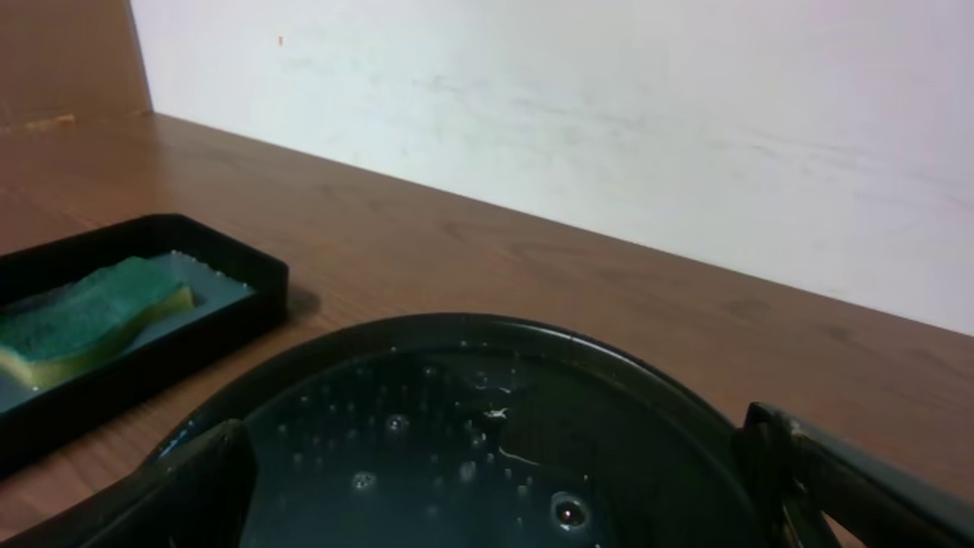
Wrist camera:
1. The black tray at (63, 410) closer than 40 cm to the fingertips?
Yes
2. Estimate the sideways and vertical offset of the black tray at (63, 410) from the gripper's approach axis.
Left 23.4 cm, down 11.2 cm
